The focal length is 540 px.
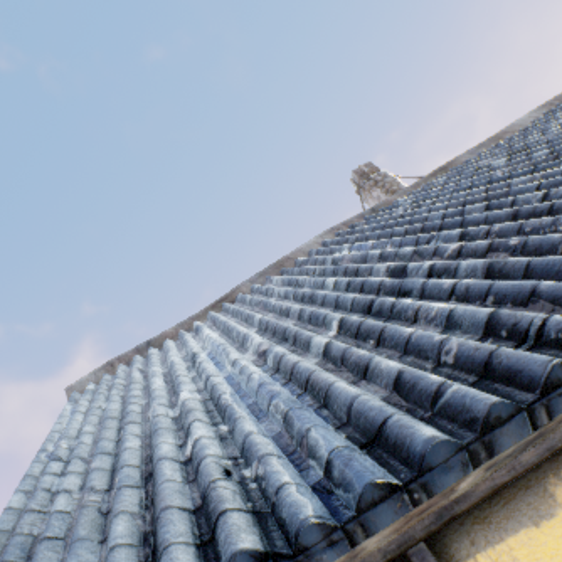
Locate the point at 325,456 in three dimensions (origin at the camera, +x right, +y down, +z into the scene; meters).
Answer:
(0.12, 0.52, 1.64)

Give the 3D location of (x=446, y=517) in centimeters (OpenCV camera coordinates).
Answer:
(52, 77, 191)

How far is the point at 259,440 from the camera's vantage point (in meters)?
1.98

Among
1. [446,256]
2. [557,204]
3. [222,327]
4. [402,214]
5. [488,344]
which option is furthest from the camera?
[402,214]

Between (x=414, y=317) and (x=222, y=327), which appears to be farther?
(x=222, y=327)

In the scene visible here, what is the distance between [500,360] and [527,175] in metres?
2.52

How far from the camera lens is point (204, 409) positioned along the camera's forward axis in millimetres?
2801

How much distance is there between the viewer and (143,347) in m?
5.69

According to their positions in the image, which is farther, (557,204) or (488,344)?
(557,204)

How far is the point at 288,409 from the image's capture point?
2087 mm

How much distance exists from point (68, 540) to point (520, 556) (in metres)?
1.63

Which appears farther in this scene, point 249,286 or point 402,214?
point 249,286

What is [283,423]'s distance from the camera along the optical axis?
208 cm

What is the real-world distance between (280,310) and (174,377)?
928 mm

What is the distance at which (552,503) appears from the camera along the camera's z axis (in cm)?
195

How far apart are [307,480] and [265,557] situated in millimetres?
316

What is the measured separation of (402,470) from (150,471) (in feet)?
4.24

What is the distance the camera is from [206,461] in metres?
1.99

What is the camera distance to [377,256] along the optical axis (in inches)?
158

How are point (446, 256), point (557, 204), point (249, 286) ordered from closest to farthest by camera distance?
point (557, 204) < point (446, 256) < point (249, 286)

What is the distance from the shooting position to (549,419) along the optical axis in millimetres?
1553

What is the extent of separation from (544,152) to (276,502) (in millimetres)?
3769

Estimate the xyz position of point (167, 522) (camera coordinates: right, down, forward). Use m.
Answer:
(-0.37, 0.77, 1.68)
